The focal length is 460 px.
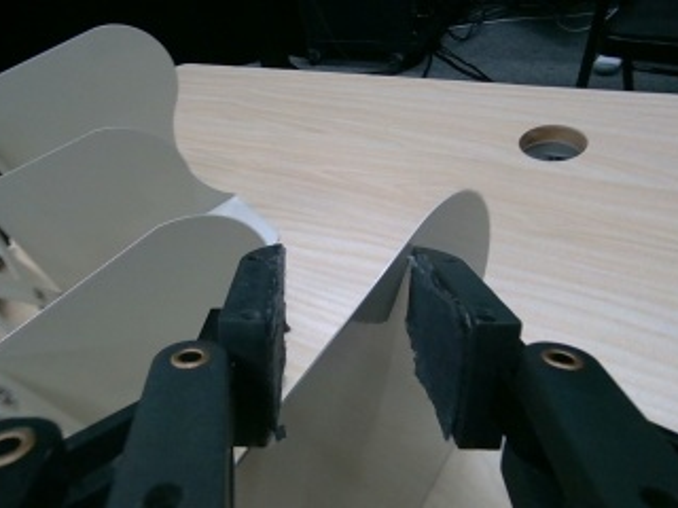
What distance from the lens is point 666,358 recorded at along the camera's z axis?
0.251m

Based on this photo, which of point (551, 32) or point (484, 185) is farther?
point (551, 32)

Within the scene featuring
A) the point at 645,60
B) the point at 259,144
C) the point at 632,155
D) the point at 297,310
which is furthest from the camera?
the point at 645,60

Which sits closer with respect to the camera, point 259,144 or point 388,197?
point 388,197

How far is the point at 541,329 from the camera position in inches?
10.84

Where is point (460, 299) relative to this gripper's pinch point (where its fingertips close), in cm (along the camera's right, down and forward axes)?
(2.0, 0.1, -3.3)

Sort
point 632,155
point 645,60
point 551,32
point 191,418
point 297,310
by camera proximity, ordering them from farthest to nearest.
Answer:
point 551,32 → point 645,60 → point 632,155 → point 297,310 → point 191,418

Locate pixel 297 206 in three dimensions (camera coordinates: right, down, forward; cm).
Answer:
(-3.6, -4.1, 39.6)

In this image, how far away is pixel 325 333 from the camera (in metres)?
0.302

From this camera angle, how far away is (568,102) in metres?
0.421

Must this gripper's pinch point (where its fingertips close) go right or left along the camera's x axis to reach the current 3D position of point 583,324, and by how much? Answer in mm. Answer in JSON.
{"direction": "right", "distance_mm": 139}

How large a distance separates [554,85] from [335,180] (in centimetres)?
139.7

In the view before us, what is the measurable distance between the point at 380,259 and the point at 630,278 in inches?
6.04

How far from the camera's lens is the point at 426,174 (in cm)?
39.1

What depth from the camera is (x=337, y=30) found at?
1.710 metres

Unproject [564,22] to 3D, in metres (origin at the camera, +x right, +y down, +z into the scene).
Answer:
(0.848, -0.876, 1.787)

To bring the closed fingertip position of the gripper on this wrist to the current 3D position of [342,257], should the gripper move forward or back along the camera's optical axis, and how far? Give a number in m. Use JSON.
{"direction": "forward", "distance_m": 0.232}

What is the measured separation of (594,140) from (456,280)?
354 millimetres

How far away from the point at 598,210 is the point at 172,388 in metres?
0.338

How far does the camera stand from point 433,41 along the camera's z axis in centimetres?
180.4

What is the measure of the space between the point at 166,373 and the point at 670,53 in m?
1.075

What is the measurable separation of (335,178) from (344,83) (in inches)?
6.88

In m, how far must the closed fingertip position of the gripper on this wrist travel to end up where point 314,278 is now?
0.224

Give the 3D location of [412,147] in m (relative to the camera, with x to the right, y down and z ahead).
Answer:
(0.065, -0.097, 0.421)

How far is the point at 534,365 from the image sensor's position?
0.069 meters

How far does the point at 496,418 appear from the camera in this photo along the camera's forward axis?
0.252 feet
